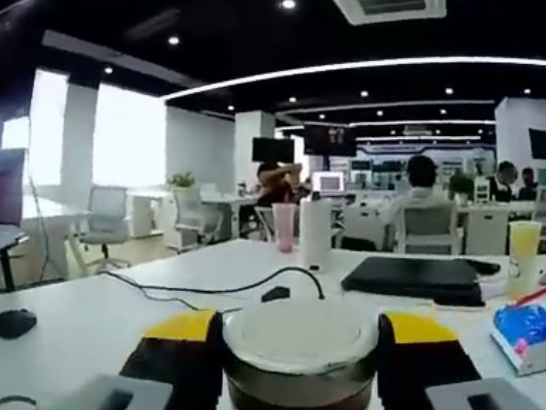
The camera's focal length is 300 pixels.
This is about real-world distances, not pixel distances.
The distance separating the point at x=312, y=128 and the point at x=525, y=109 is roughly 4.09 metres.
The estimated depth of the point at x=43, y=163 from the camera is 3.46 metres.
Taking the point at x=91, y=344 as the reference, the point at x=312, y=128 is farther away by 2.63 metres.
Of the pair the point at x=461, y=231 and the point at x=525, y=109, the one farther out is the point at x=525, y=109.
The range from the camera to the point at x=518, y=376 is 0.26 metres.
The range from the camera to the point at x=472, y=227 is 2.14 metres.
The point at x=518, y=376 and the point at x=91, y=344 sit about 0.66 metres from each other.
